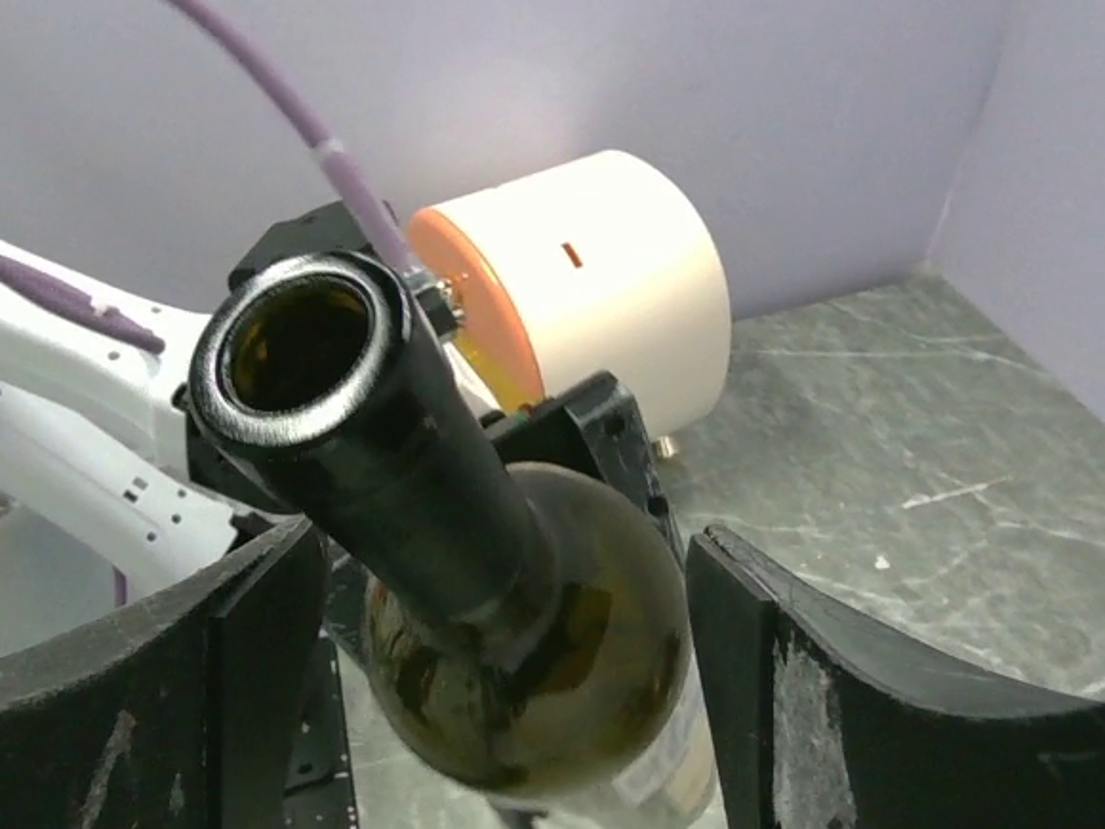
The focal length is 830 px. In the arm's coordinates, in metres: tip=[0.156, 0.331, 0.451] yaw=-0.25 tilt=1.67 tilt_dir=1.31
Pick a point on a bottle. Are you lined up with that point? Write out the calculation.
Bottle: at (528, 645)
Spot straight below the gripper: (509, 540)
Error right in the image ≈ 0.001 m
Error up in the image ≈ -0.006 m
Image right, in the arm's axes = (cos(yaw), sin(yaw)) = (cos(-0.25), sin(-0.25)) = (0.969, -0.247)
Image up, in the arm's axes = (-sin(yaw), cos(yaw)) = (0.247, 0.969)
Move = error right · image right + error up · image up = 0.001 · (0.969, -0.247) + (-0.006) · (0.247, 0.969) = (-0.001, -0.006) m
Target = tip + move = (0.156, 0.331) + (-0.001, -0.006) = (0.155, 0.325) m
Distance to move = √((-0.001)² + (-0.006)²) = 0.006 m
Lined up (within 0.02 m)? 0.006 < 0.02, so yes
